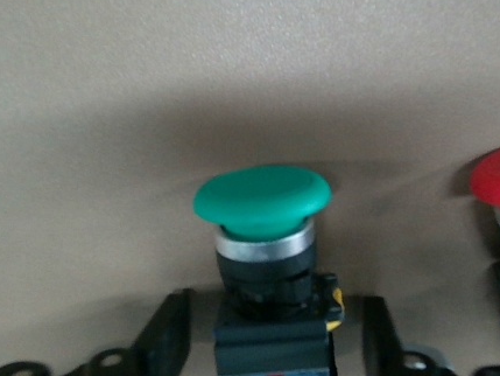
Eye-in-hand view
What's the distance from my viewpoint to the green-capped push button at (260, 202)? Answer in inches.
Around 4.9 in.
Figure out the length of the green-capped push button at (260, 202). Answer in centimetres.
close to 3.8 cm
